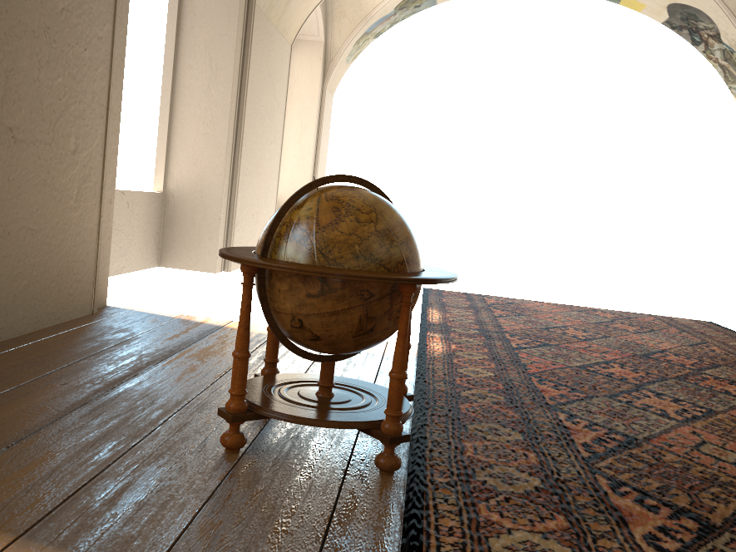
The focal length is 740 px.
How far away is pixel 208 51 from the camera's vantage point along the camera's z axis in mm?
10920

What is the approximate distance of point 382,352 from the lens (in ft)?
21.7

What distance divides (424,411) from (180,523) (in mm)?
2153

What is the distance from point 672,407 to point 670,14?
16.2m

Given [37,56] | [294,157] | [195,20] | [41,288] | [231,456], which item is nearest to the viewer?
[231,456]

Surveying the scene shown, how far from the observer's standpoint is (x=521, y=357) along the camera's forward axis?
22.9 feet

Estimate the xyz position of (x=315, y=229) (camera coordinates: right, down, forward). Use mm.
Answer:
(-255, -224, 3570)

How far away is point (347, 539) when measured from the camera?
286cm

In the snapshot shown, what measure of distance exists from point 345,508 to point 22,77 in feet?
13.2

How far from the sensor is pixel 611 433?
4716 mm

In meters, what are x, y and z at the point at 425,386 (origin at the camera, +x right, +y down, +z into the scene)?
(0.42, 0.81, 5.42)

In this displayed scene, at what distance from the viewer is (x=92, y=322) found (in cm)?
649

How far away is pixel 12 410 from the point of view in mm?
3909

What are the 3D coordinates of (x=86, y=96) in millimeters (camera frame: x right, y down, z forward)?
(-2420, -1545, 6265)

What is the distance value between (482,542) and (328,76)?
17251mm

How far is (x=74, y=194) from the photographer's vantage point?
246 inches

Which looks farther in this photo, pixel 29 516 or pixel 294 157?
pixel 294 157

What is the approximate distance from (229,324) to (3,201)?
2488 mm

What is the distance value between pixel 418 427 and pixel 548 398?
1518mm

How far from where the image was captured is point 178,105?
1103 cm

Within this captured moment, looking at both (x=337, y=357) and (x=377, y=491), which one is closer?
(x=377, y=491)

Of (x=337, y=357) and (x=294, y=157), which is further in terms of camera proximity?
(x=294, y=157)

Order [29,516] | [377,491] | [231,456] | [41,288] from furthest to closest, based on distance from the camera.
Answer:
1. [41,288]
2. [231,456]
3. [377,491]
4. [29,516]
